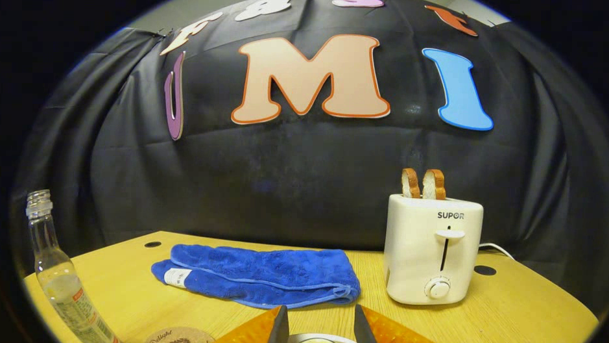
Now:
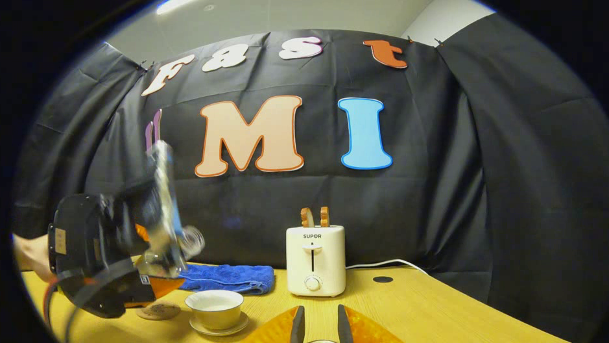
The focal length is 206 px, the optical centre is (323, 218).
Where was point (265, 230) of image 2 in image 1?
[334, 197]
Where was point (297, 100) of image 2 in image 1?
[372, 40]
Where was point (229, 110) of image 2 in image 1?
[280, 46]
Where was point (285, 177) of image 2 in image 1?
[364, 126]
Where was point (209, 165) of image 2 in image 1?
[252, 109]
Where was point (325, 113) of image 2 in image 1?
[410, 59]
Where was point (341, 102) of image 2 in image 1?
[426, 51]
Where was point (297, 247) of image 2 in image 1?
[418, 232]
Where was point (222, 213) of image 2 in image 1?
[271, 175]
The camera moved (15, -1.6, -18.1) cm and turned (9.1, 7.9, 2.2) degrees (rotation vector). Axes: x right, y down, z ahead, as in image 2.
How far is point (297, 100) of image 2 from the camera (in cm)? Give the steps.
In image 1: (372, 40)
Lens distortion: too large to triangulate
Depth: about 62.1 cm
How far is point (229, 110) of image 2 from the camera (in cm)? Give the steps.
In image 1: (280, 46)
Lens distortion: too large to triangulate
Depth: about 59.5 cm
